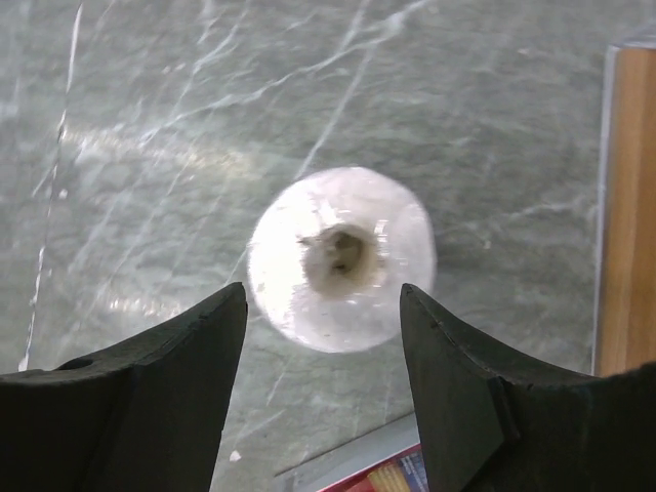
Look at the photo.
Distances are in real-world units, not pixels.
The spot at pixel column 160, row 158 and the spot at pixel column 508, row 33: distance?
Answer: Roughly 284 millimetres.
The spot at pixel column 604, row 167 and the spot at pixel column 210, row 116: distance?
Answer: Roughly 310 millimetres.
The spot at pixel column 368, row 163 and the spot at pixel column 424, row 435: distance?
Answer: Roughly 233 millimetres.
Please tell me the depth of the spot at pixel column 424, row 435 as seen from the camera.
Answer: Roughly 108 millimetres.
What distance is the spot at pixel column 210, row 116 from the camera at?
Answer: Roughly 303 millimetres.
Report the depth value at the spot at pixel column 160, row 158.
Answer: Roughly 303 millimetres.
